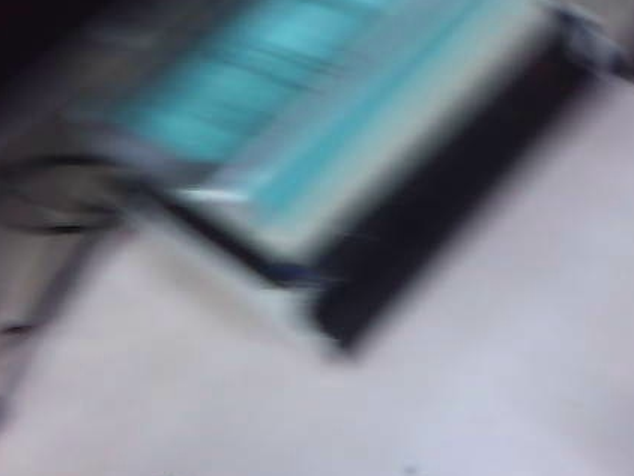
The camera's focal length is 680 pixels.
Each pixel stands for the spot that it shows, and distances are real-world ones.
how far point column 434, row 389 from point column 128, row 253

around 26.4 cm

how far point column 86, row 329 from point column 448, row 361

around 25.2 cm

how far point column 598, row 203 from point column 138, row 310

around 30.7 cm

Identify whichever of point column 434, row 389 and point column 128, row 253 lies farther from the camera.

point column 128, row 253

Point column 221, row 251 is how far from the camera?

around 41.2 cm

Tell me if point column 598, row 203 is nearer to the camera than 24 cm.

no

